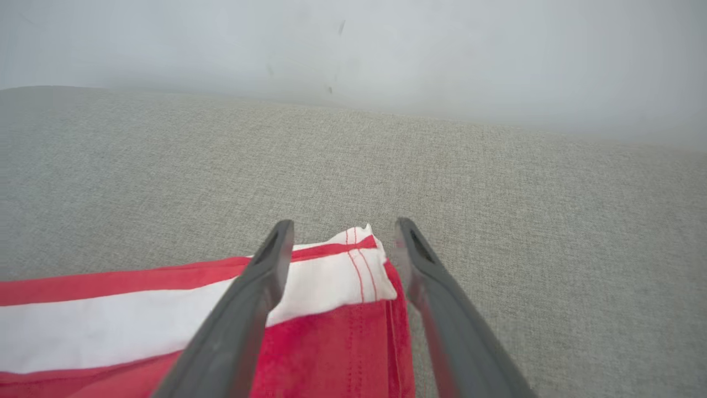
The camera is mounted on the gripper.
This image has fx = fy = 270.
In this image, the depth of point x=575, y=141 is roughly 8.2 in.
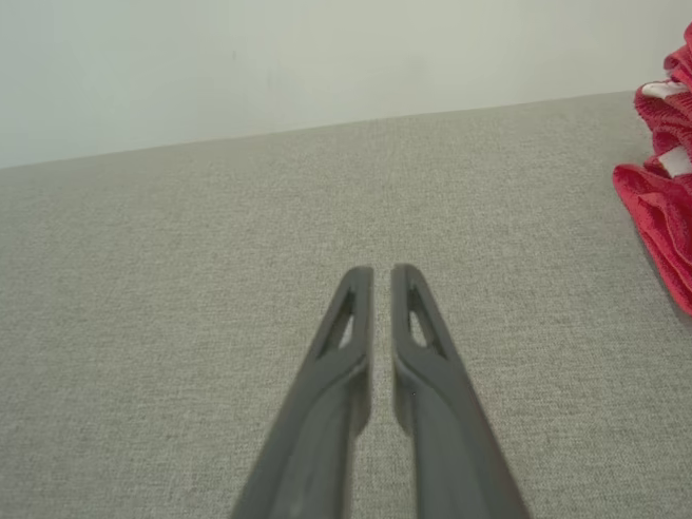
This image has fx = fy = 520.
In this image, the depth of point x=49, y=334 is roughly 11.0 in.
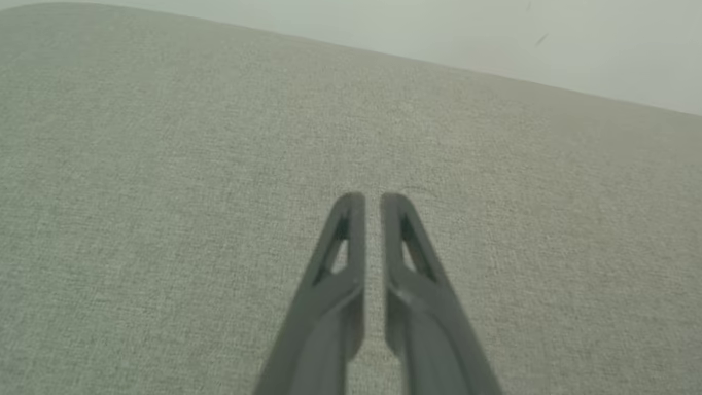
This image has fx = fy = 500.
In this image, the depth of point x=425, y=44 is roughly 26.4 in.
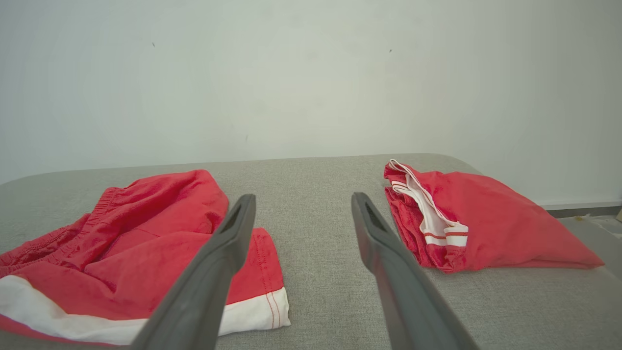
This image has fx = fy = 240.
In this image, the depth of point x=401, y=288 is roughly 2.5 in.
